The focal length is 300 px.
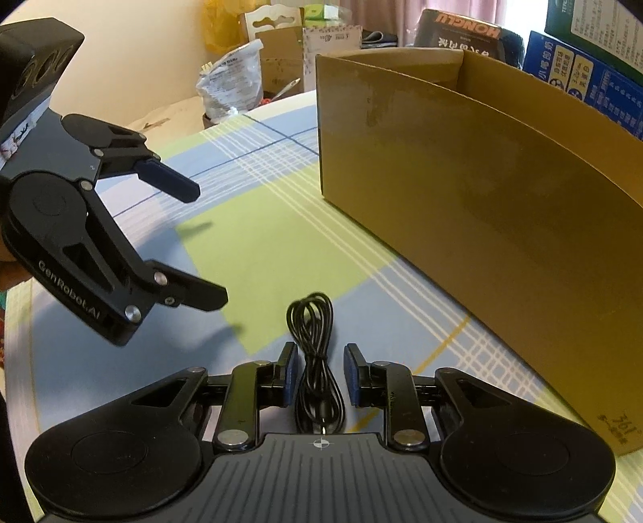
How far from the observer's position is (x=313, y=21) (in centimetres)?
100.5

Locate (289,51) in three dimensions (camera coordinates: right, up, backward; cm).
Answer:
(-12.0, 84.9, -88.9)

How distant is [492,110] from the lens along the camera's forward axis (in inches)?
3.96

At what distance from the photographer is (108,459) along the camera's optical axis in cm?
4.0

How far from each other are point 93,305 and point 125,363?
0.101m

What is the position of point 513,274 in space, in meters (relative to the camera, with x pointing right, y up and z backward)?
(0.103, 0.002, -0.139)

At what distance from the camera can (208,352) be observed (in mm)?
172

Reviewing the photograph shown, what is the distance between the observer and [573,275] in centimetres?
10.5

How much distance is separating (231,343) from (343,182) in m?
0.143

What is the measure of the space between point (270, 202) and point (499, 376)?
0.229 m

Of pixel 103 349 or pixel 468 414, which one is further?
pixel 103 349

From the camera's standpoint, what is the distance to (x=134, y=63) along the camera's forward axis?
1.001 m

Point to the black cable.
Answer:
[316,354]

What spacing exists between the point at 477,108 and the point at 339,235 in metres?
0.146

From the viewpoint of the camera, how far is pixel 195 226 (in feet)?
0.801

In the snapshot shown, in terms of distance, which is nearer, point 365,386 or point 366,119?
point 365,386

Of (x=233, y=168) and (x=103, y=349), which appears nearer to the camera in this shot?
(x=103, y=349)

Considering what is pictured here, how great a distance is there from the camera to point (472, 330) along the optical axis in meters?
0.180
